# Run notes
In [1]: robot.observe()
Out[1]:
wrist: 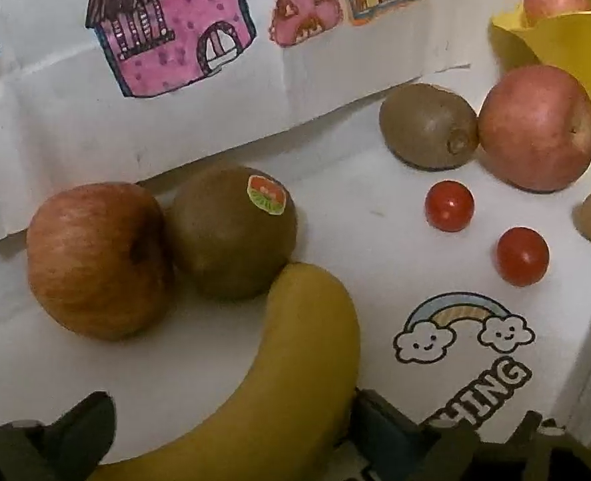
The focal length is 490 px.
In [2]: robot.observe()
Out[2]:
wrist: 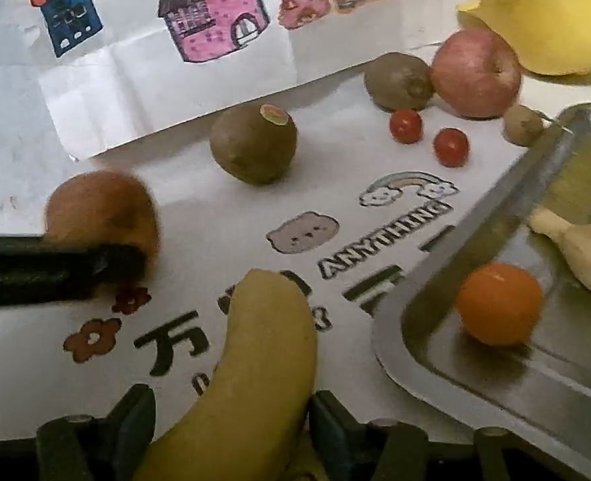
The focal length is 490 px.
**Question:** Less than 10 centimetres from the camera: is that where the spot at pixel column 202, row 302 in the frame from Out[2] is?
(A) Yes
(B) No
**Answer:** (B)

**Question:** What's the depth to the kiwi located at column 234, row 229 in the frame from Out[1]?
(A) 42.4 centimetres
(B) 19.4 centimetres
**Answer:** (B)

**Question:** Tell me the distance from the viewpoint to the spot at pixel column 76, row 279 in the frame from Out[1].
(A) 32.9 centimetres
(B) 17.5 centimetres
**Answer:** (B)

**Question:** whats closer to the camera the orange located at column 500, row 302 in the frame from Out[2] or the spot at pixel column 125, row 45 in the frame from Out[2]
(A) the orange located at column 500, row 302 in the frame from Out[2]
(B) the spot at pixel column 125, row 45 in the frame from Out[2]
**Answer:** (A)

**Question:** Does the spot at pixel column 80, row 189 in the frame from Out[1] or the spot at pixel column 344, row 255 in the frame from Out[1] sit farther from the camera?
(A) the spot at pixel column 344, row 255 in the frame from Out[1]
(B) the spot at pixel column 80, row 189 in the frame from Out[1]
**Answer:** (A)

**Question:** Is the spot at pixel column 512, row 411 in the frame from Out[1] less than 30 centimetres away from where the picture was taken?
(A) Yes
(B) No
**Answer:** (A)

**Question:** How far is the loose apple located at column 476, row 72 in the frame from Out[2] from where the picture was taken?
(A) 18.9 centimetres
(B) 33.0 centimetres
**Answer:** (B)

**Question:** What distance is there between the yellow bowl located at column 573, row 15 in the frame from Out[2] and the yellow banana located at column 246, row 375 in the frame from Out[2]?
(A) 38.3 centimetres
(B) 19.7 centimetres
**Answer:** (A)

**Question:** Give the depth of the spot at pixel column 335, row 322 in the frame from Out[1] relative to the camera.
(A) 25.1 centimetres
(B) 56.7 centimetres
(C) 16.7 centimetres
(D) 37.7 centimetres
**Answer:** (C)

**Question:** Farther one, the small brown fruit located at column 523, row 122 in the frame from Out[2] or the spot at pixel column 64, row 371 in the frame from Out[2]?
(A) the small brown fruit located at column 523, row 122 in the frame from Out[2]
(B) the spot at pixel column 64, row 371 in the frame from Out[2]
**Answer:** (A)

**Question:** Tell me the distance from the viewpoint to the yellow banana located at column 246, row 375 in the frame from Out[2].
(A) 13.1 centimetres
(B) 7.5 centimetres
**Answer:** (A)

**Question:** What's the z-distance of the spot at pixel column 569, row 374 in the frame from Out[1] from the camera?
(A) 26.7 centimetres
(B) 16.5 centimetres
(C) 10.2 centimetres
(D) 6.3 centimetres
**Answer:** (B)

